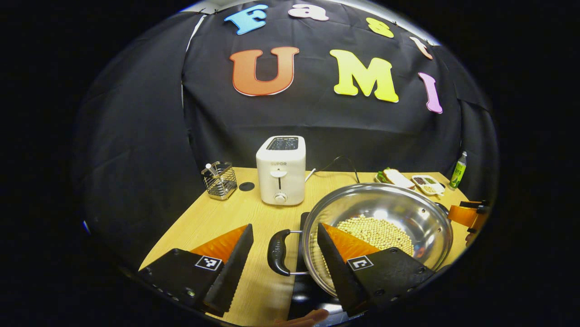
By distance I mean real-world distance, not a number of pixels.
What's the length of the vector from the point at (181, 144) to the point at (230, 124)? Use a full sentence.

distance from the point at (181, 144) to the point at (230, 124) is roughly 26 centimeters

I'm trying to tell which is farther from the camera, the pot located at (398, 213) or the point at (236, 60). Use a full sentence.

Between the pot located at (398, 213) and the point at (236, 60), the more distant from the lens is the point at (236, 60).

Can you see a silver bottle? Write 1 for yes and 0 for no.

0

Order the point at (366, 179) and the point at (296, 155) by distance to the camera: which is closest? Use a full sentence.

In the comparison between the point at (366, 179) and the point at (296, 155), the closer to the camera is the point at (296, 155).

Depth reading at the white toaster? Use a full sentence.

The camera's distance to the white toaster comes out to 32 centimeters.

